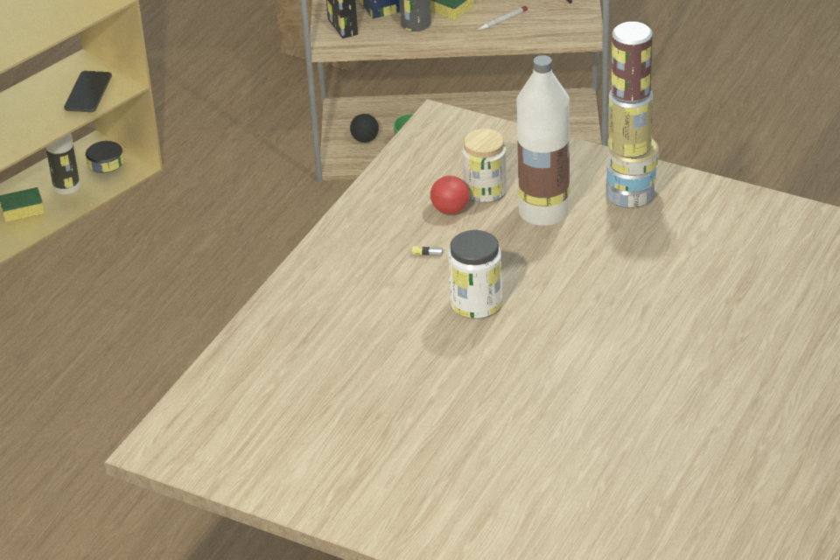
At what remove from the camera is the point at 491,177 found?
151.95 inches

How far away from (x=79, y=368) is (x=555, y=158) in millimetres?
1276

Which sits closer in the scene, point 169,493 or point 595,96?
point 169,493

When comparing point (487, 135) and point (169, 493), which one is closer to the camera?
point (169, 493)

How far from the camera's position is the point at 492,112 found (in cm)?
517.0

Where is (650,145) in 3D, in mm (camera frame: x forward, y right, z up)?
(3814, 395, 230)

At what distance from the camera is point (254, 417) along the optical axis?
3.49 m

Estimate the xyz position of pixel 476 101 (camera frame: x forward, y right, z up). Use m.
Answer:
(5.208, 0.132, 0.419)

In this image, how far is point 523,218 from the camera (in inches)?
151.79

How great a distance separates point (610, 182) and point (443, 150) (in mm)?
339

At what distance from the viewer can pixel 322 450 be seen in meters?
3.43

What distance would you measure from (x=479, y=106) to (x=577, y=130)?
24.9cm

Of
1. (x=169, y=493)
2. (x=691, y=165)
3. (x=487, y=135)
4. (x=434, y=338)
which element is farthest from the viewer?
(x=691, y=165)

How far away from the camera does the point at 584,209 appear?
387.1 centimetres

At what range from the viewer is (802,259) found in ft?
12.27

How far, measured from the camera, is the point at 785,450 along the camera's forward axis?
338.4cm

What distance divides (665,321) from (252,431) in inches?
27.62

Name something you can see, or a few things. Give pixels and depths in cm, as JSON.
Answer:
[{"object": "bottle", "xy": [543, 147], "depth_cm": 373.7}, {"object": "can", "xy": [632, 61], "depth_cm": 368.6}]
